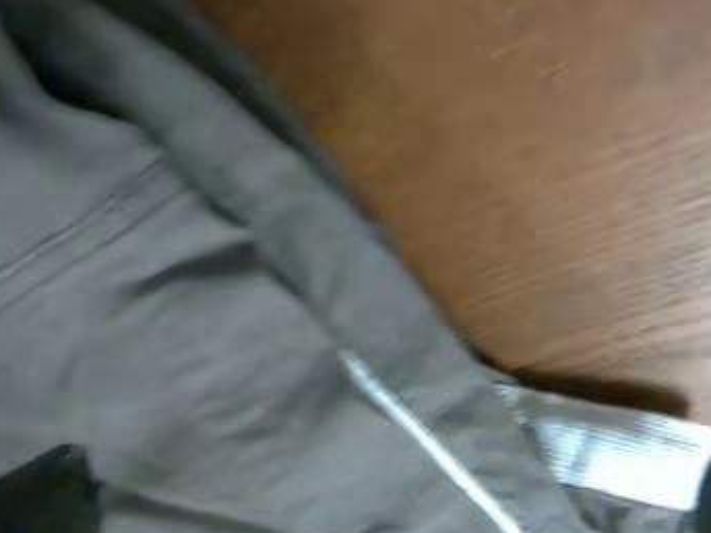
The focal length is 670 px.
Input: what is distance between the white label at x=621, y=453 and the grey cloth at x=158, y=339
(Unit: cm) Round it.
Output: Around 14 centimetres, point to point.
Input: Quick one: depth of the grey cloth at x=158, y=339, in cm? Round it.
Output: About 21 centimetres.
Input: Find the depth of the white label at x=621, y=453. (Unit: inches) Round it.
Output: The camera is 8 inches from the white label at x=621, y=453.
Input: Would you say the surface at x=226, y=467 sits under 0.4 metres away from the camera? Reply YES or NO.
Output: YES
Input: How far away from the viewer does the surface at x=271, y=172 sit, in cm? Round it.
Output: 18 centimetres, roughly.
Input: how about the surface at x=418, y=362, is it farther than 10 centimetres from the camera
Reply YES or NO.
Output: YES
